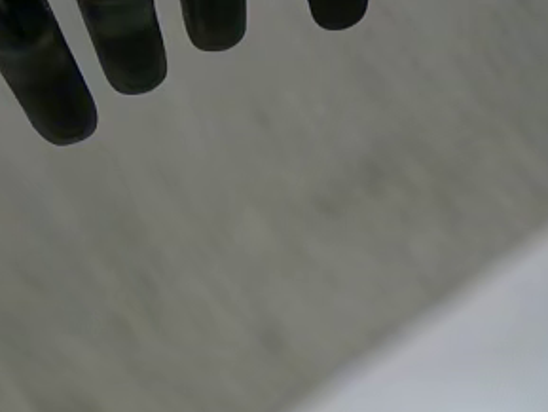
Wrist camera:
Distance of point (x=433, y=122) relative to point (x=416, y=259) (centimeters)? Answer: 15.4
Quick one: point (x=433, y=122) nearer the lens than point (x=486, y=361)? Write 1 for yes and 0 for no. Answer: 0
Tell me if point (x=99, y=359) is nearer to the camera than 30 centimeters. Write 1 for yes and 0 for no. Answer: 0
